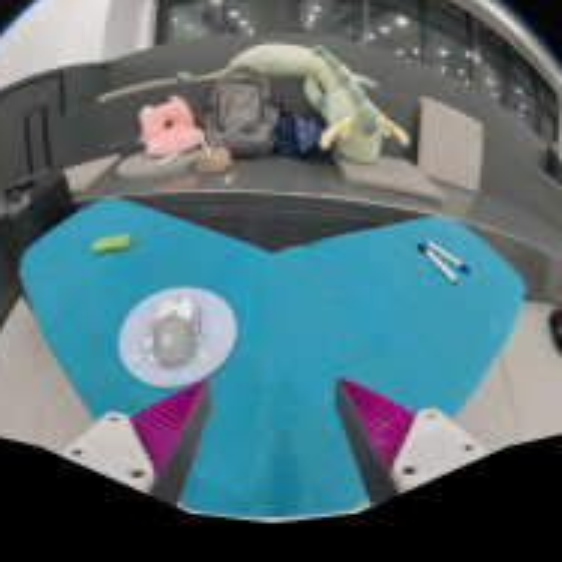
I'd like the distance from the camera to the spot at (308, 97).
40.5in.
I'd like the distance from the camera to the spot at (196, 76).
52.0in.
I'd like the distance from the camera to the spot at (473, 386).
13.5in.
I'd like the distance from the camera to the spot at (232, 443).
10.9in.
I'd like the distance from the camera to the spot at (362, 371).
14.4in.
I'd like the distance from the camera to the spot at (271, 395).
13.1in.
